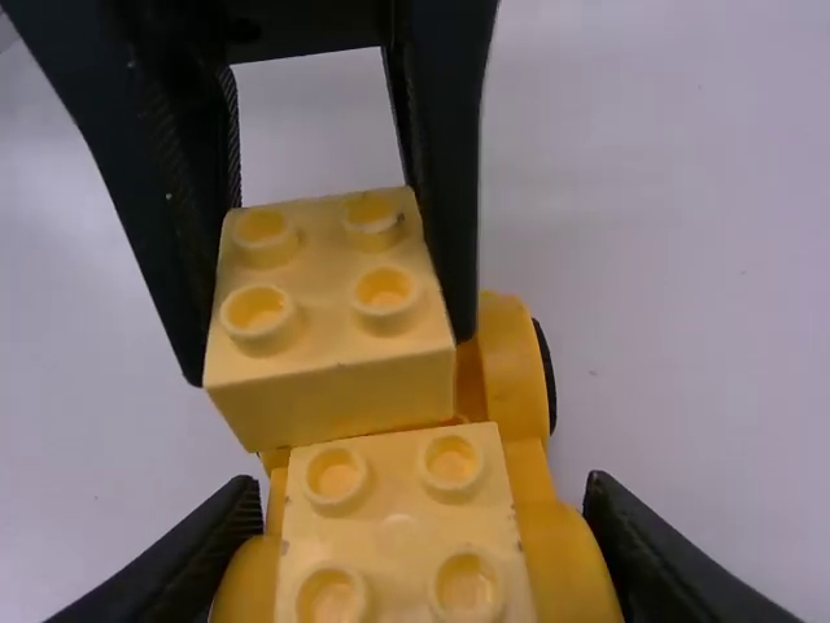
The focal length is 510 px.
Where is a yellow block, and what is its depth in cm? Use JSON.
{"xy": [330, 338], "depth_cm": 6.9}
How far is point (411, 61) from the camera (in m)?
0.068
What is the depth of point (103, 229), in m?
0.193
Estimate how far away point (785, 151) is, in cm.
17.8
